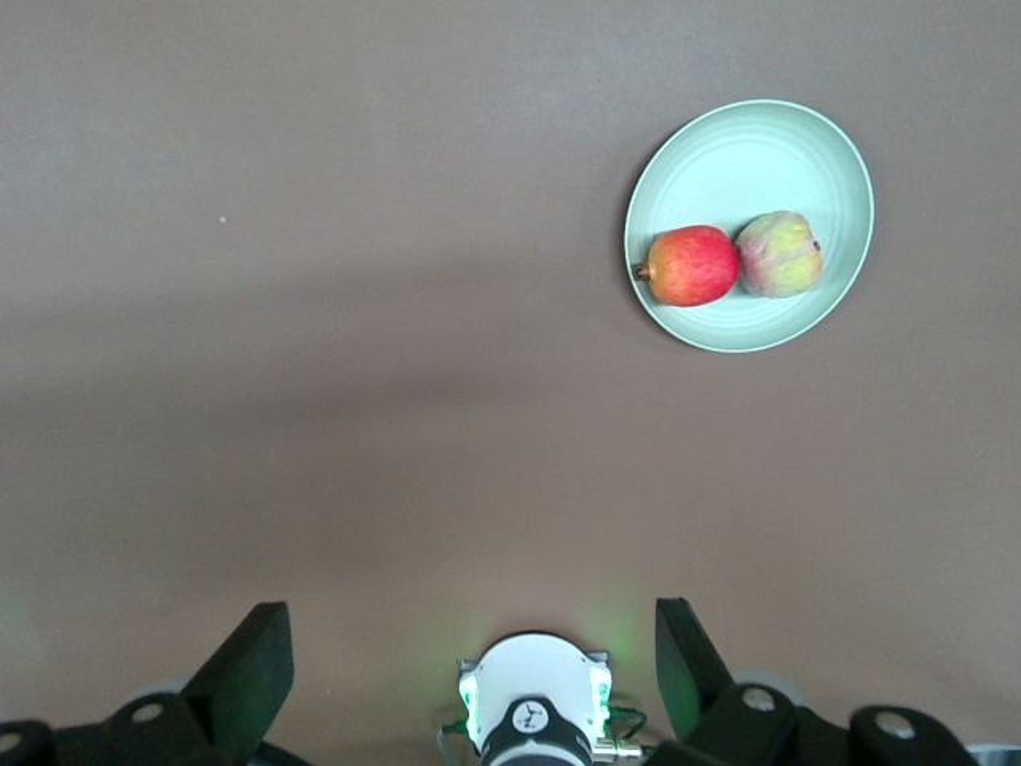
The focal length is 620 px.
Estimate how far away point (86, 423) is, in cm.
66.4
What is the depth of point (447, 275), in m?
0.600
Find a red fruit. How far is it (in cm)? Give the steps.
Pixel: (693, 267)
Endpoints: (661, 298), (723, 232)
Size in the image = sqrt((723 - 661)**2 + (298 - 232)**2) = 91 px
Physical size ~ 7.7 cm
Distance from the camera = focal length * physical size / size in the image = 620 * 7.7 / 91 = 52.5 cm
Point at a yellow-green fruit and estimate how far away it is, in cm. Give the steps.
Pixel: (777, 248)
Endpoints: (771, 212), (788, 295)
Size in the image = sqrt((788 - 771)**2 + (295 - 212)**2) = 85 px
Physical size ~ 7.3 cm
Distance from the camera = focal length * physical size / size in the image = 620 * 7.3 / 85 = 53.2 cm
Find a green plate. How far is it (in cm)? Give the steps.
Pixel: (745, 160)
Endpoints: (666, 142), (832, 308)
Size in the image = sqrt((832 - 666)**2 + (308 - 142)**2) = 235 px
Physical size ~ 22.3 cm
Distance from the camera = focal length * physical size / size in the image = 620 * 22.3 / 235 = 58.8 cm
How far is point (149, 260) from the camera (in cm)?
60.2
